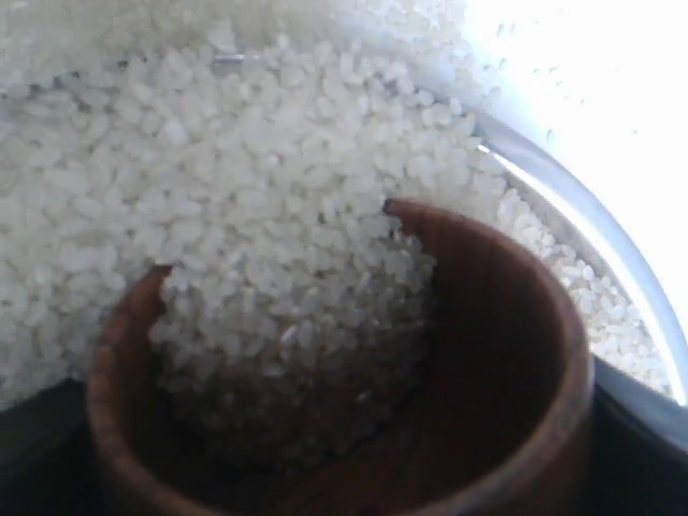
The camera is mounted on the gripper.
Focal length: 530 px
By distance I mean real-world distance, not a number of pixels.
I want to know how far the point at (489, 244) is from the point at (200, 260).
About 5.3 centimeters
From the camera's point of view, which is nearer: the point at (628, 75) or the point at (459, 354)?
The point at (459, 354)
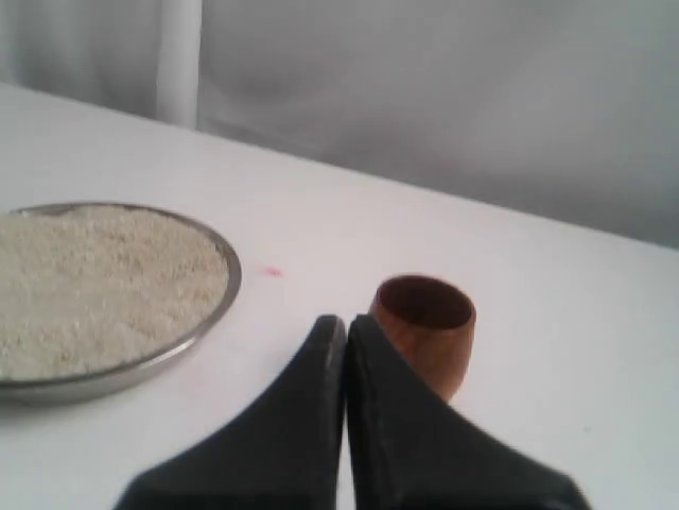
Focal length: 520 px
I want to know how far the point at (36, 426) is from the point at (415, 129).
About 65.0 centimeters
From the camera's point of view, which is nearer: the point at (303, 203) or the point at (220, 377)?
The point at (220, 377)
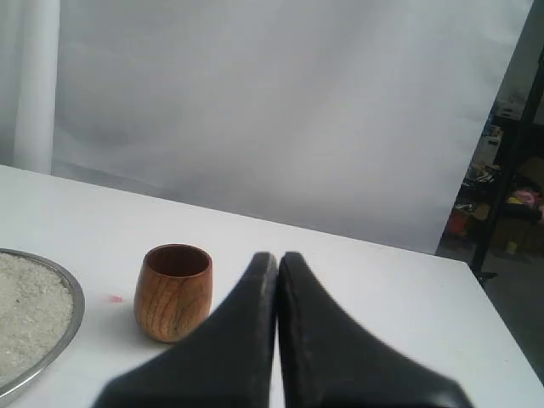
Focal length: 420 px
I want to know how far the point at (176, 155) is from the point at (473, 87).
About 57.4 centimeters
From the camera's point of view, which is nearer: the point at (402, 285) or the point at (155, 55)?
The point at (402, 285)
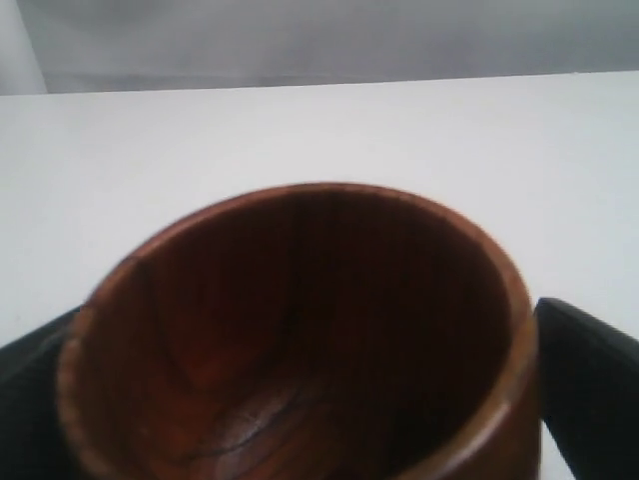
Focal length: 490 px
I want to know how far the point at (51, 250) is from the point at (319, 161).
About 14.3 centimeters
From the camera's point of view, which is nearer: the point at (32, 136) or the point at (319, 161)?
The point at (319, 161)
